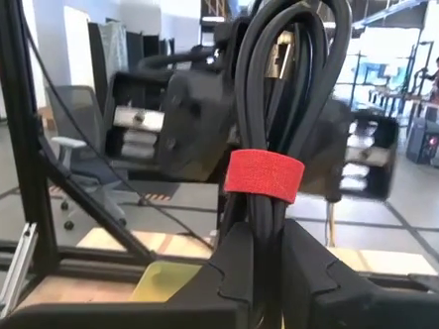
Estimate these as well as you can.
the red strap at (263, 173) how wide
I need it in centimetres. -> 1.3 centimetres
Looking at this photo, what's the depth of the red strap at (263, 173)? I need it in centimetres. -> 9.6 centimetres
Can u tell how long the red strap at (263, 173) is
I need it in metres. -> 0.023 metres
